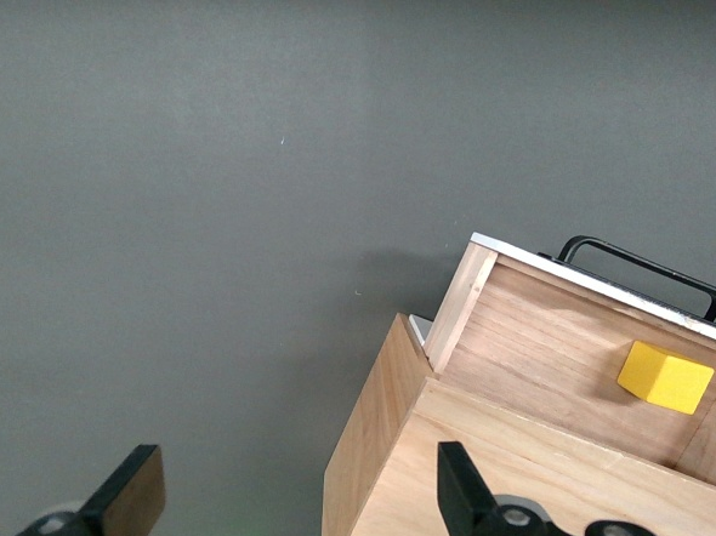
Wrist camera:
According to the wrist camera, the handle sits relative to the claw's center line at 0.080 m up.
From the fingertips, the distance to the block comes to 0.421 m.
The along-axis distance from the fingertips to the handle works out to 0.274 m.
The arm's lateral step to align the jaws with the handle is 0.227 m right.
